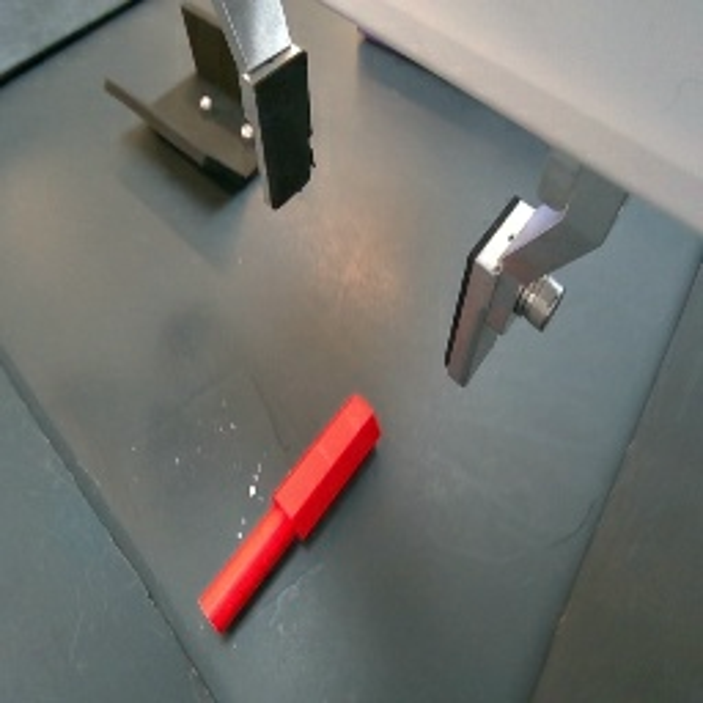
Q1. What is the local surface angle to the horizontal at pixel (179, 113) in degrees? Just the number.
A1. 1

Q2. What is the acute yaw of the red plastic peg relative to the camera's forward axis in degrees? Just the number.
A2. 46

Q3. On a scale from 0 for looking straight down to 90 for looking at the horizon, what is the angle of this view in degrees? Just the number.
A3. 35

